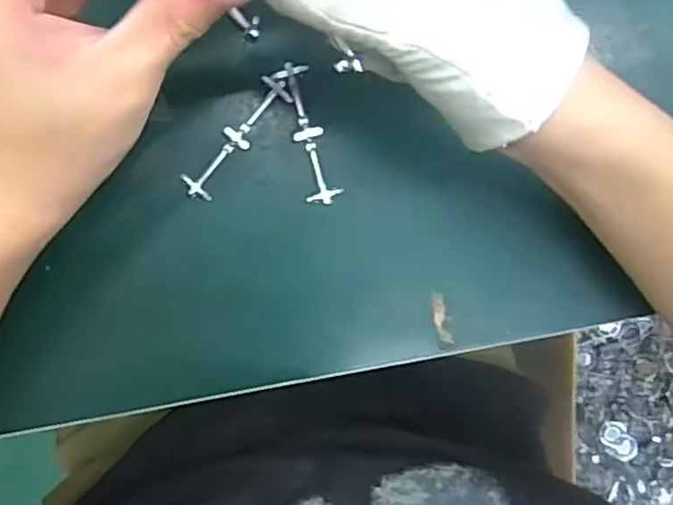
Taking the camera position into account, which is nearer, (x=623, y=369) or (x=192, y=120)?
(x=192, y=120)

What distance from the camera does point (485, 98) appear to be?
21.5 centimetres

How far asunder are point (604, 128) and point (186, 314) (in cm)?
21.8

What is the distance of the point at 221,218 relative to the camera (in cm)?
33.0

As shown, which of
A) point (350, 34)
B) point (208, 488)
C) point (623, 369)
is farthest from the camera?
point (623, 369)

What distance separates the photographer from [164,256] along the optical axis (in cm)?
33.1

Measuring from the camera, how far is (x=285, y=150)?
1.065ft

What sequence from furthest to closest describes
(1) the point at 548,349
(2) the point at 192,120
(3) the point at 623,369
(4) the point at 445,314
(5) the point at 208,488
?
(3) the point at 623,369 > (1) the point at 548,349 > (5) the point at 208,488 > (4) the point at 445,314 > (2) the point at 192,120

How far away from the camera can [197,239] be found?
33.1 centimetres

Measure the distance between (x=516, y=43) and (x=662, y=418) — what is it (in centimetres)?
114.4

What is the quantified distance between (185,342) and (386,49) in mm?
202

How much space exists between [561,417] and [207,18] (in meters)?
0.717

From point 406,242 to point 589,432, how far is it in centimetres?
97.0

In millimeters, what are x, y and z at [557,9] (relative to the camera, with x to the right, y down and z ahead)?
(76, -85, 225)

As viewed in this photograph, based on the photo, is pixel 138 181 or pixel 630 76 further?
pixel 630 76

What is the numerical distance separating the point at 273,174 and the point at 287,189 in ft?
0.035

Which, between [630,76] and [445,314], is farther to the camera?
[630,76]

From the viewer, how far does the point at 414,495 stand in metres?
0.380

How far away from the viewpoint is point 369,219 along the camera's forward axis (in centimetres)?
34.5

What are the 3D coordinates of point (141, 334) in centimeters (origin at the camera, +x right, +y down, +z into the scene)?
(-10.4, 4.3, 33.5)

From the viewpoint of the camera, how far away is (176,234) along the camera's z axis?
0.328 metres

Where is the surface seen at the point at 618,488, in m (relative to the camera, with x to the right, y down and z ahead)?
(0.479, 0.402, 1.179)

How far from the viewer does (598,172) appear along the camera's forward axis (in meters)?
0.248
